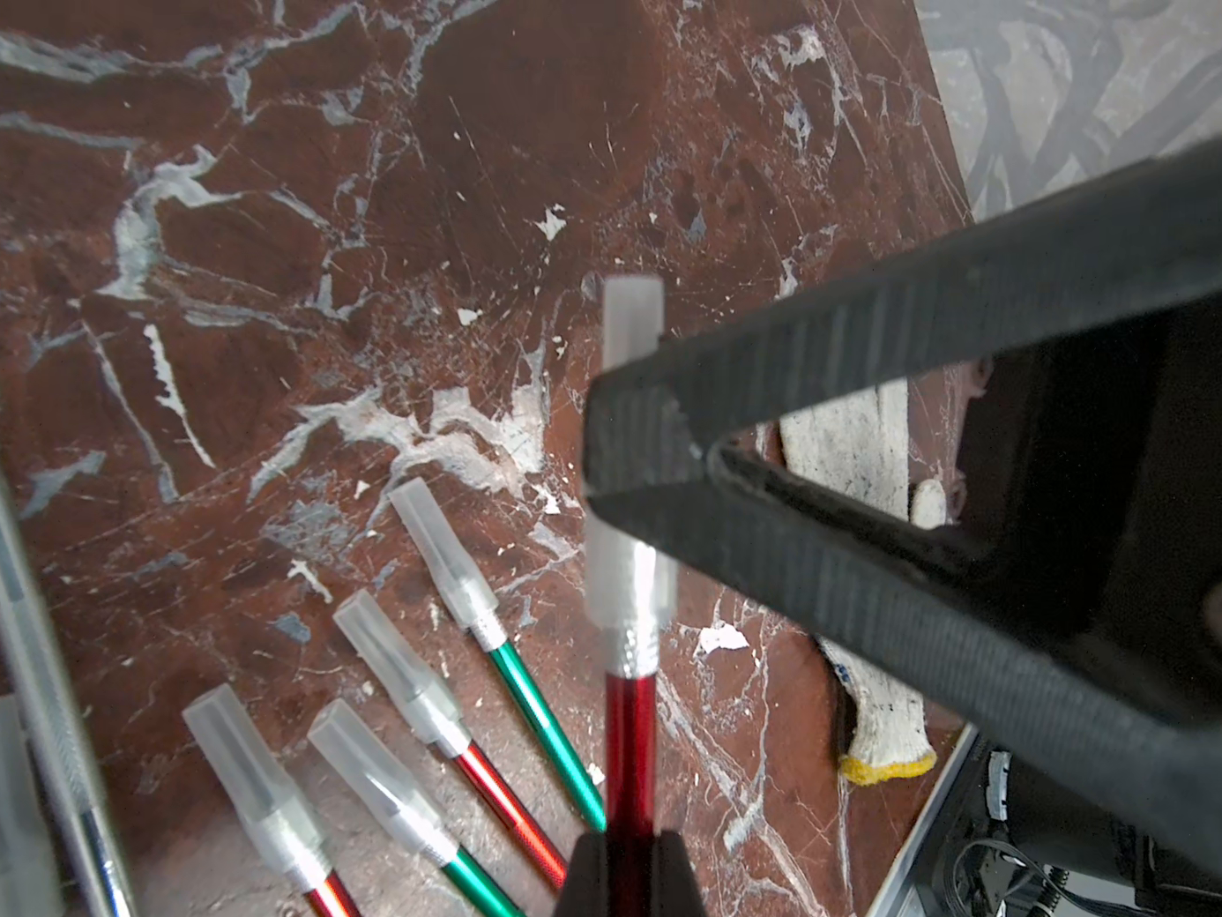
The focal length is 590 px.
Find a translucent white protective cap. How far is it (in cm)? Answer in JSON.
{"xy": [388, 787], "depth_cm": 14.5}
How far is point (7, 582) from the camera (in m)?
0.110
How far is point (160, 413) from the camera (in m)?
0.134
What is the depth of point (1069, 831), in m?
0.314
